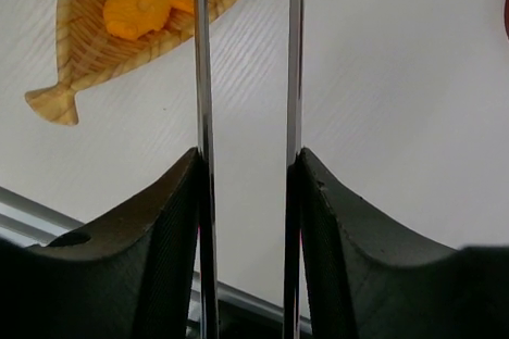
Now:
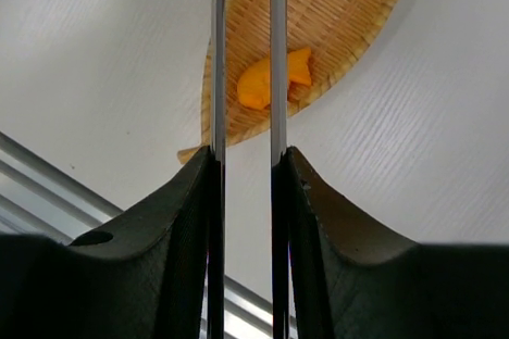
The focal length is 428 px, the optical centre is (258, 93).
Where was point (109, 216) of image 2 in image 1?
out of view
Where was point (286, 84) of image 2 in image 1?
[166, 11]
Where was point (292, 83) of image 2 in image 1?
[172, 9]
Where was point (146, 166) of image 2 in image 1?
out of view
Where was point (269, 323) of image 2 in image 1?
hidden
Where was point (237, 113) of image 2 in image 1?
[104, 44]
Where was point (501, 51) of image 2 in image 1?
out of view
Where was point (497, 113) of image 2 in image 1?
[378, 49]
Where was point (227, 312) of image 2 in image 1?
hidden
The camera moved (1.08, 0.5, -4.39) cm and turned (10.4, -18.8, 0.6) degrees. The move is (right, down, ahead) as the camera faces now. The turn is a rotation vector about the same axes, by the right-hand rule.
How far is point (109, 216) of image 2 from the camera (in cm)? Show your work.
In image 1: out of view, so can't triangulate
Estimated depth ≈ 37.8 cm
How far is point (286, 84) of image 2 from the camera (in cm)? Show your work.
In image 1: (166, 11)
Lens distortion: small
With the camera's turn undone = (166, 11) rotated by (-10.4, 18.8, -0.6) degrees = (308, 91)
Disparity in x = 308 - 286 = 22 px
Pixels from centre = 308 - 258 = 50 px
Depth = (focal length × move right - pixels from centre × move ahead) / disparity = (428 × 1.08 - 50 × (-4.39)) / 22 = (462.24 - (-219.5)) / 22 = 681.74 / 22 = 31.0 cm
